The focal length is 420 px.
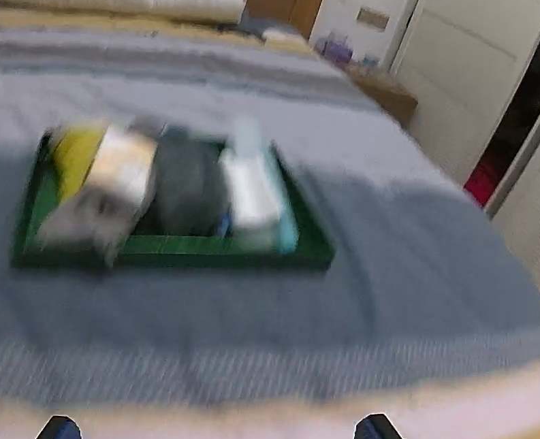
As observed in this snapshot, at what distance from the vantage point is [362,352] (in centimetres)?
39.7

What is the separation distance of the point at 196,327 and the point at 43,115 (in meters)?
0.455

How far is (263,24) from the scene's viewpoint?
5.084ft

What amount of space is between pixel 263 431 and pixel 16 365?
0.199 metres

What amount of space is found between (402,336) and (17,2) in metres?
1.465

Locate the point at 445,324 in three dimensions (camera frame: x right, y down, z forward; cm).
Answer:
(21.0, 11.4, 47.2)

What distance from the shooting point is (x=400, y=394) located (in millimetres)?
372

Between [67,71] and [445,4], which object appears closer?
[67,71]

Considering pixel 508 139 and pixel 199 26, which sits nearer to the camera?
pixel 199 26

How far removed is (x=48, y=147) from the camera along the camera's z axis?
0.486 m

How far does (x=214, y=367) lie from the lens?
13.13 inches

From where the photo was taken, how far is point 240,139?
23.11 inches

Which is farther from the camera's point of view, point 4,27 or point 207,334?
point 4,27

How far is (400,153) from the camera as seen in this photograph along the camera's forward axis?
0.871 metres

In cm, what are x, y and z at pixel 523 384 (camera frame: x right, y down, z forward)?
(32.5, 18.5, 44.6)

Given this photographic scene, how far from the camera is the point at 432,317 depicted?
475 millimetres

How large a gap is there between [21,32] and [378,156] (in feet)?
3.241
